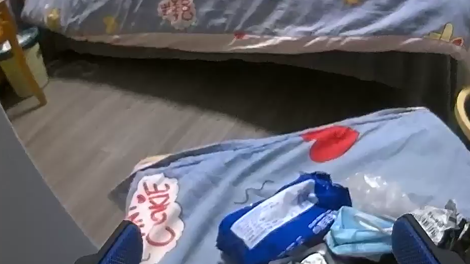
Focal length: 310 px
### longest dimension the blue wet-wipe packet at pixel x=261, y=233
14.7 centimetres

